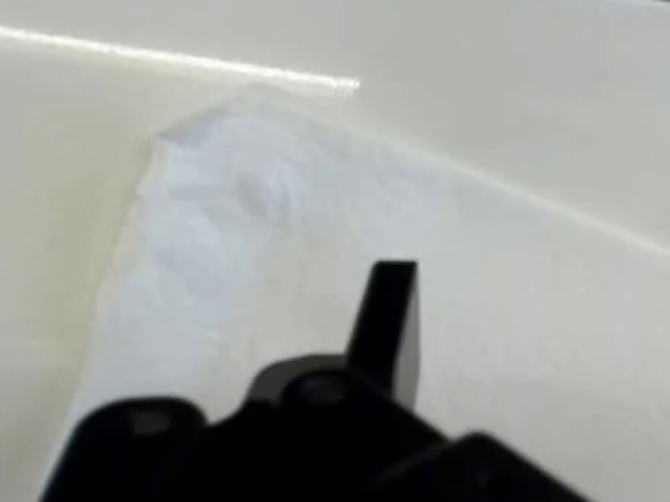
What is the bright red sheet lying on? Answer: The sheet is white, not red, and it lies on a pale, shiny surface.
How long would a straight line from the point at x=82, y=169 to the paper towel at x=538, y=305 be (centimetres)? Answer: 17.2 centimeters
Give the depth of the point at x=459, y=100 relative to the camera. (in centimetres) Answer: 34.2 centimeters
Estimate the distance between the camera and the point at x=500, y=131. (in centimetres) Answer: 34.3 centimeters
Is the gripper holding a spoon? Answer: No, there is no spoon in view.
What is the distance between the camera and the paper towel at x=538, y=305 (centimetres)? Answer: 35.8 centimeters
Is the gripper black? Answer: Yes, it's black.
